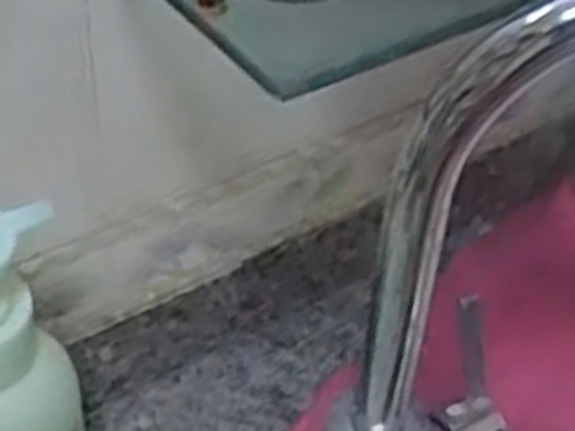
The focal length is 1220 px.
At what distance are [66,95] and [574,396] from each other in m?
0.337

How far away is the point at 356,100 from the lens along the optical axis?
2.114ft

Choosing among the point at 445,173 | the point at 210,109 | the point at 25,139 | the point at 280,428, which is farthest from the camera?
the point at 280,428

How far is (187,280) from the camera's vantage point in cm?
65.0

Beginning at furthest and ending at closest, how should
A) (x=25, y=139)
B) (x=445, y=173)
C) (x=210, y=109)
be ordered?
(x=210, y=109) > (x=25, y=139) > (x=445, y=173)

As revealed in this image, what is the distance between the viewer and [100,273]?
24.11 inches

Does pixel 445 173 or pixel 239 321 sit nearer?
pixel 445 173

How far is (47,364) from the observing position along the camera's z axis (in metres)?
0.528

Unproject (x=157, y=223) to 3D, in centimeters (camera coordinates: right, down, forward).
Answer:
(-6.5, 0.4, 62.1)

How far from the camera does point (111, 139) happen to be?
569mm

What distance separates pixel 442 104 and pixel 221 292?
279mm

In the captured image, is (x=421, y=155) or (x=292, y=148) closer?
(x=421, y=155)

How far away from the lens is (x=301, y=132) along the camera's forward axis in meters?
0.642

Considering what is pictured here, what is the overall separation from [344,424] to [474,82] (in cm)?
17.1

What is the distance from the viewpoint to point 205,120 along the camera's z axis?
596 mm

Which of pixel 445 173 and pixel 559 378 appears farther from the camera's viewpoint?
pixel 559 378

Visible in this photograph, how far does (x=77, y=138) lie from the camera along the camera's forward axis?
21.76 inches

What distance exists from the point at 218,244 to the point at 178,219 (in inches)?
1.26

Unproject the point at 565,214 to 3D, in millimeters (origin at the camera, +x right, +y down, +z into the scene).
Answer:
(183, -1, 795)

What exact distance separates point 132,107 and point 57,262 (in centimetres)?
8.5

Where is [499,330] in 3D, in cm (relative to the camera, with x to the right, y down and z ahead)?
(12.5, 6.8, 71.4)

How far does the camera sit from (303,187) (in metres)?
0.665
